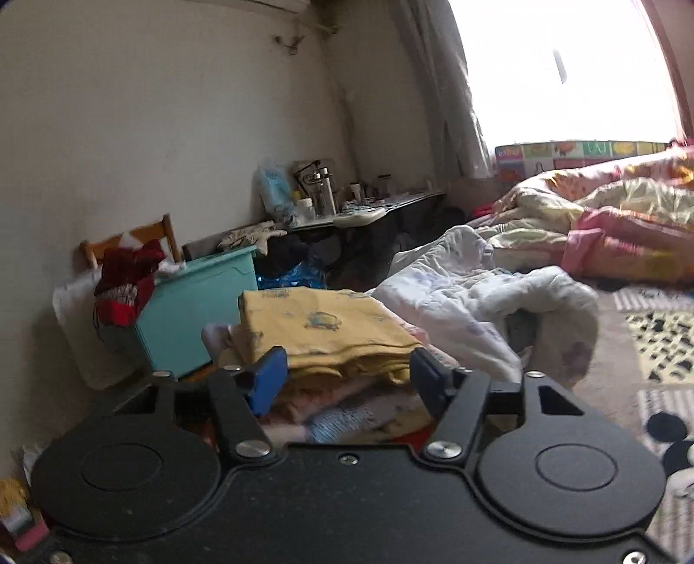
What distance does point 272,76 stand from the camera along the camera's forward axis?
1.574 meters

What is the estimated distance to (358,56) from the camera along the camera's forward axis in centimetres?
180.7

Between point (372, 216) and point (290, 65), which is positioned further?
point (290, 65)

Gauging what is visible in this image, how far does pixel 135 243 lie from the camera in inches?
32.06

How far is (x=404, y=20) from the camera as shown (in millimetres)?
1467

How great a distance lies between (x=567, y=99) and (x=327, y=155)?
1.512 meters

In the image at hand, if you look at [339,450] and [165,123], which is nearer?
[339,450]

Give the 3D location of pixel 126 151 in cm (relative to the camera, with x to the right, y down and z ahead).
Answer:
(-91.9, -52.6, 101.9)

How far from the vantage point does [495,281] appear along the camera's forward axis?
40.5 cm

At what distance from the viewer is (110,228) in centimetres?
100.8

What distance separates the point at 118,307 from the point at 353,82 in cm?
198.5

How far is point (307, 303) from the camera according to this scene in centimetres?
32.2

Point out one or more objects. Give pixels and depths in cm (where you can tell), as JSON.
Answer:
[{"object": "turquoise box", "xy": [195, 313], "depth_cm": 86.8}, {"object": "cluttered dark table", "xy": [369, 213], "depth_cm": 122.2}, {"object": "folded yellow garment", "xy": [321, 330], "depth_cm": 27.3}, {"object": "wooden chair", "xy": [143, 239]}]

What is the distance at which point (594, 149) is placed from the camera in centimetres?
120.1

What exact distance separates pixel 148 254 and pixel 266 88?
1.290 m

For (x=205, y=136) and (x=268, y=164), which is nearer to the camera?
(x=205, y=136)

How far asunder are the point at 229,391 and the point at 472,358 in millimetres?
280

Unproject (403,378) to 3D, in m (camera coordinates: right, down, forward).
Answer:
(0.045, 0.082, 0.257)
